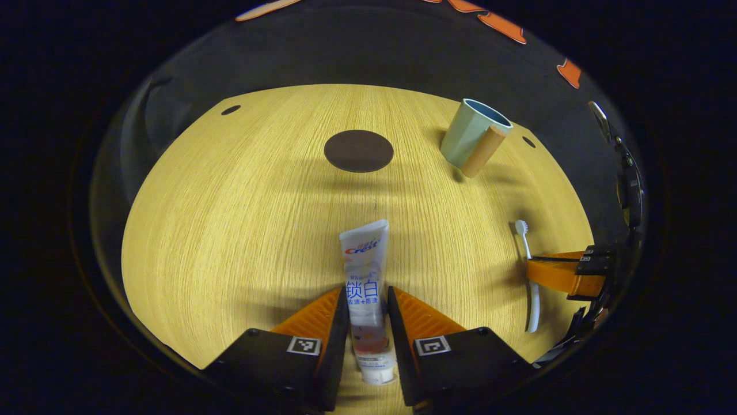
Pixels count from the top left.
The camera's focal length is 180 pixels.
The coaster measures 91 millimeters across.
The estimated depth of the table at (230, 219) from the camera is 160 millimeters.
The camera sees the cup at a depth of 185 millimeters.
